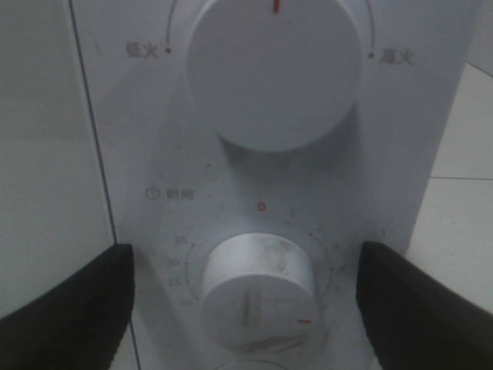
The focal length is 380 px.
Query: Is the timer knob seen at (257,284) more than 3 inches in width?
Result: No
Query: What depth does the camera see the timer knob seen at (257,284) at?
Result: Roughly 0.113 metres from the viewpoint.
